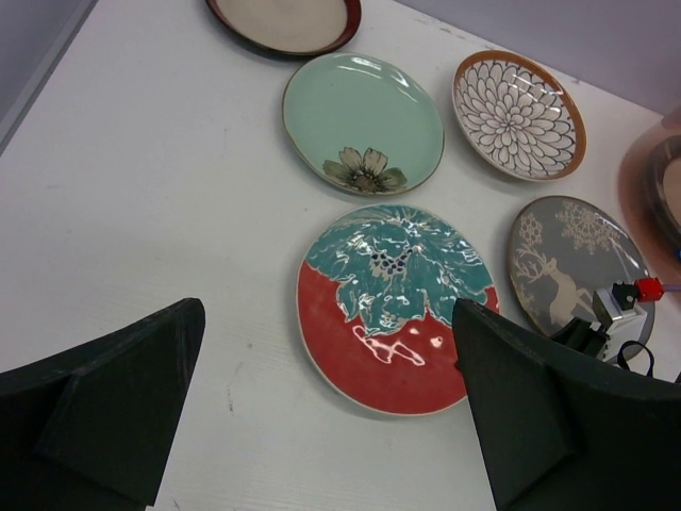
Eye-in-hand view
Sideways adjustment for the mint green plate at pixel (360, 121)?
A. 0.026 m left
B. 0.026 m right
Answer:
B
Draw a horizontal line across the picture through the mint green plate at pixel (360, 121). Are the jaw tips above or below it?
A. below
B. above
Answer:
A
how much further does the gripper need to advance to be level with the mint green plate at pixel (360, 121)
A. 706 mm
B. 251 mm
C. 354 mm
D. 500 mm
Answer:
C
